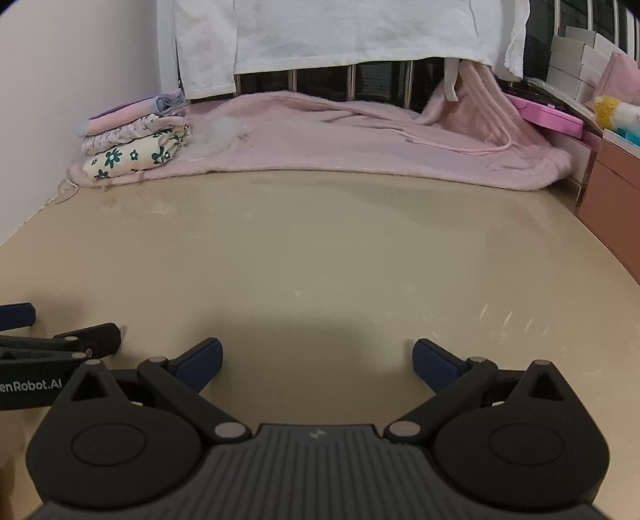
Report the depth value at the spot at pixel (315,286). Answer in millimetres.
204 mm
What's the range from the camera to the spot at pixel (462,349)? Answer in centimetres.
15.9 cm
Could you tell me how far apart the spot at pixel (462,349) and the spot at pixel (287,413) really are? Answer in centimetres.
10.7 cm
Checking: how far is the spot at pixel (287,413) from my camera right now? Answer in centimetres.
13.2 cm
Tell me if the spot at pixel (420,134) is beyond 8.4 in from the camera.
yes
